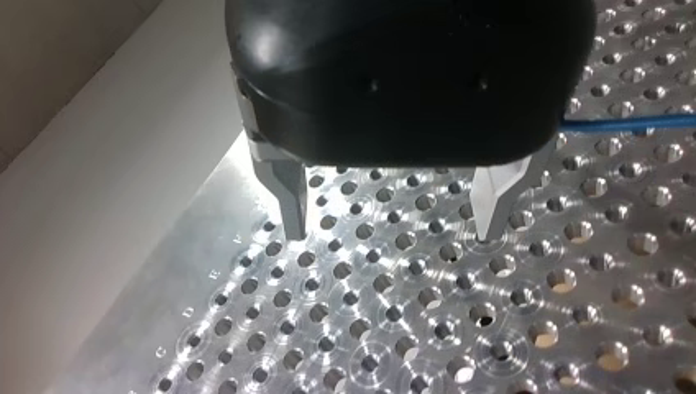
Prompt: Please report the distance between the lens and the surface at 178,40. I need it in metres.
Response: 2.14

Prompt: does the surface at 535,294 exceed 0.08 metres in distance from the camera
Return a boolean.
Response: True

Prompt: What's the depth of the surface at 133,350 in this frame? I need it in metres.
Response: 0.22

